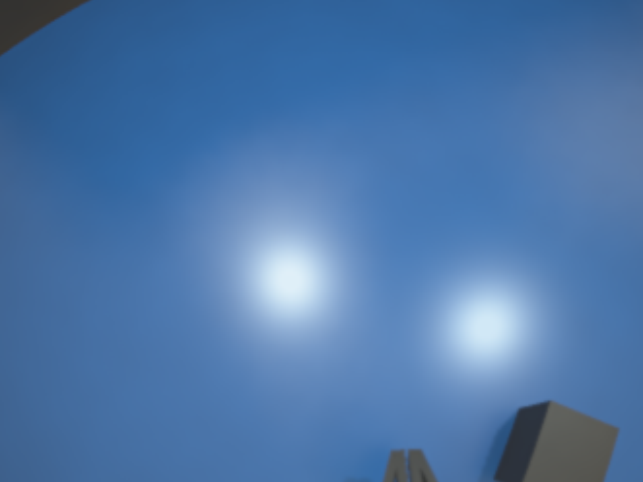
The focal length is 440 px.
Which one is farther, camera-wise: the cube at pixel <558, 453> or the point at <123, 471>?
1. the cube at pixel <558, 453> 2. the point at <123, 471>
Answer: 2
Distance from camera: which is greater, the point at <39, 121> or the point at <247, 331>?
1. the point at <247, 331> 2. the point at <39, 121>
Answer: 2
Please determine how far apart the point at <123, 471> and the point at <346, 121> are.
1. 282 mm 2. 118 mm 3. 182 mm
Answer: 3
